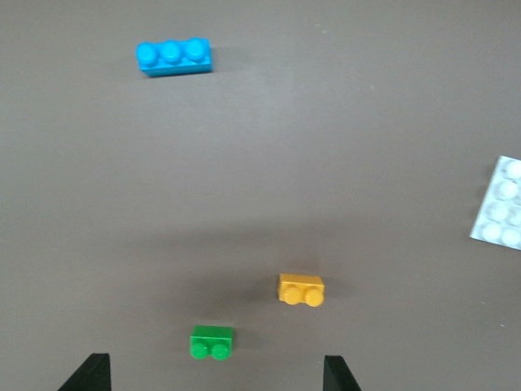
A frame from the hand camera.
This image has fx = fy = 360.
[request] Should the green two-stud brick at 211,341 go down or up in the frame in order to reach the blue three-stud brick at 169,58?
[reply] Up.
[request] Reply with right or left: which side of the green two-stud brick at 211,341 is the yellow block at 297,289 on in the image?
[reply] Right.
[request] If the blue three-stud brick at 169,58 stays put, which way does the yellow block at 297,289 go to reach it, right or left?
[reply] Left.
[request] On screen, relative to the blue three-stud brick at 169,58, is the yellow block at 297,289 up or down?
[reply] Down.
